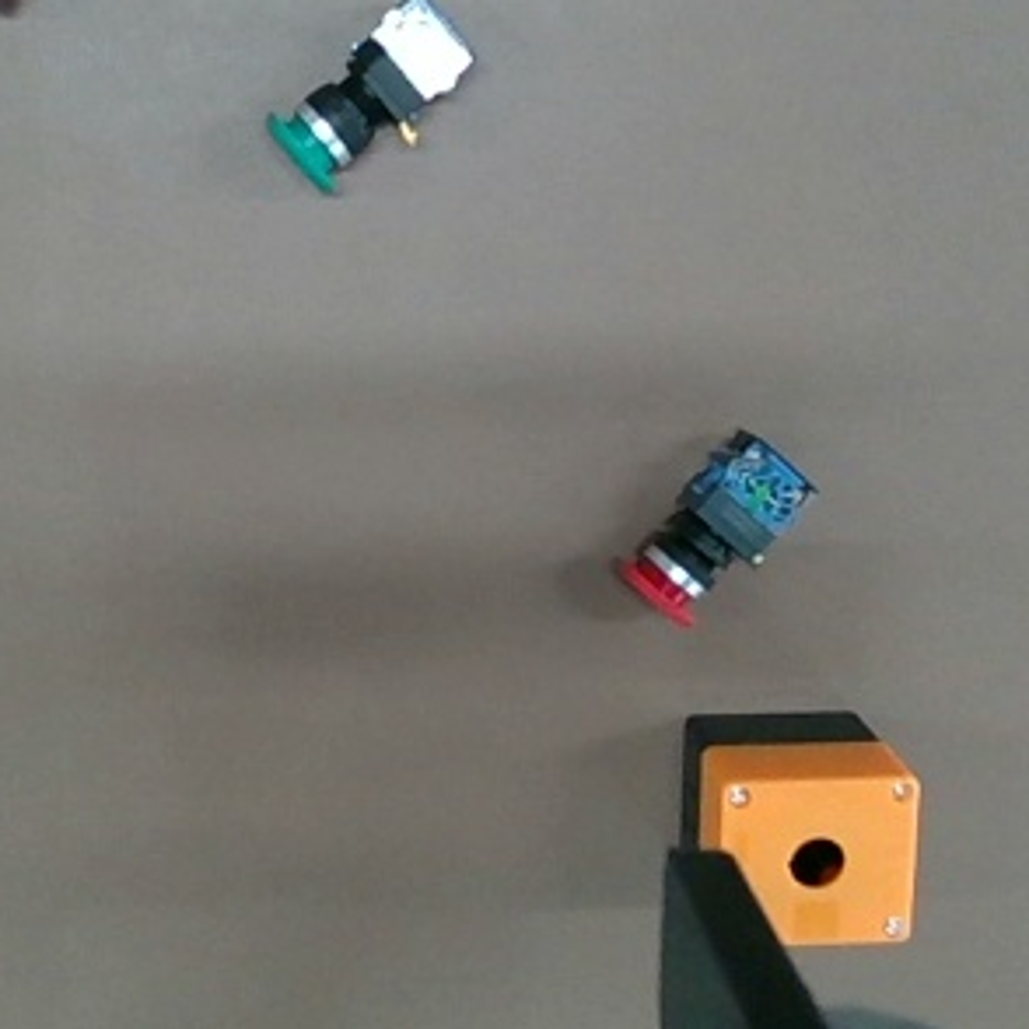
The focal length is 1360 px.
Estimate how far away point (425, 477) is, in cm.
56.2
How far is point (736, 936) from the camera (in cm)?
12.6
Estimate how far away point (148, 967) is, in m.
0.60
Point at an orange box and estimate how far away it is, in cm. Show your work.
Pixel: (803, 796)
Edge pixels: (801, 715), (801, 943)
Span in pixels = 943 - 715 = 228 px
Physical span ≈ 9.0 cm
Distance = focal length * physical span / span in pixels = 1360 * 9.0 / 228 = 53.7 cm
